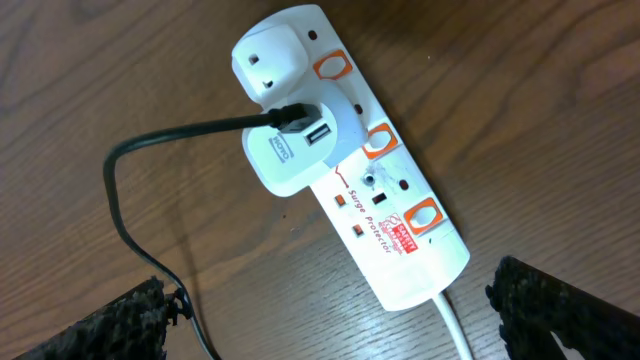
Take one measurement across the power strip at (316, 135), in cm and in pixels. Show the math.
Actual size ≈ 20.8 cm
Edge pixels: (251, 29), (419, 303)
Apparent size = √((419 − 251)² + (303 − 29)²) = 321 px
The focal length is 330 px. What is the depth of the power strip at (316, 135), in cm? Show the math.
Depth = focal length × actual size ÷ apparent size = 330 × 20.8 ÷ 321 = 21.4 cm
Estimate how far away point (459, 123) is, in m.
0.216
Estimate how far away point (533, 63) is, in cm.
20.4
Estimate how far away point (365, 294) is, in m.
0.244
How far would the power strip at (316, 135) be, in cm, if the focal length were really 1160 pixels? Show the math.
Depth = focal length × actual size ÷ apparent size = 1160 × 20.8 ÷ 321 = 75.2 cm
